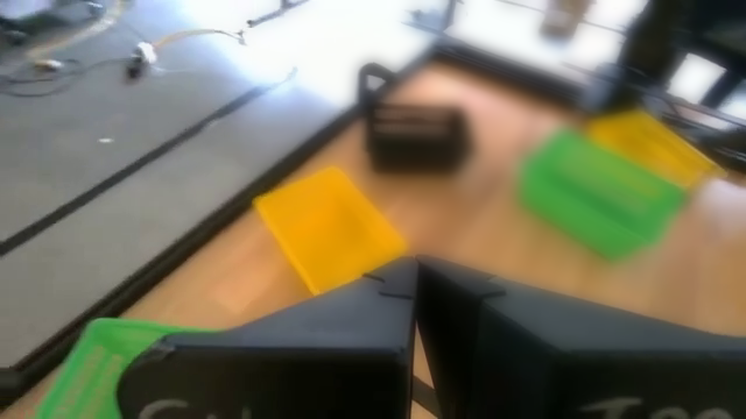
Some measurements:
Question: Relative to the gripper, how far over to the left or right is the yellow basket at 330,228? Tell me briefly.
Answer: 6.9cm to the left, roughly.

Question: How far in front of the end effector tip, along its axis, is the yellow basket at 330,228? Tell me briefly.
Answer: Approx. 35.0cm.

